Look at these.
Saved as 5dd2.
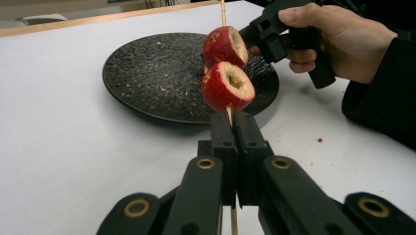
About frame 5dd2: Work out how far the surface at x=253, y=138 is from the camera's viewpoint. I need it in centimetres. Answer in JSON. {"result_cm": 8.3}
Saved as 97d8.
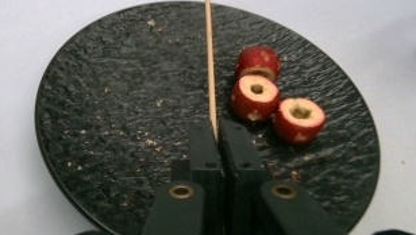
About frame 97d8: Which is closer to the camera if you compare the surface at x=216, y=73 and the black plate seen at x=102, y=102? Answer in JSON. {"result": "black plate seen at x=102, y=102"}
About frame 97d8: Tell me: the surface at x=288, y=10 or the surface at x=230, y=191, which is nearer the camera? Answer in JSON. {"result": "surface at x=230, y=191"}
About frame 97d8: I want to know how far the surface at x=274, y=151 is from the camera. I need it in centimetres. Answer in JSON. {"result_cm": 18.3}
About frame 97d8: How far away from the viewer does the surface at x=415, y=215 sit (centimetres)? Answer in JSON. {"result_cm": 18.5}
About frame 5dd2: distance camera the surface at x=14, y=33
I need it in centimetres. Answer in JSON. {"result_cm": 35.9}
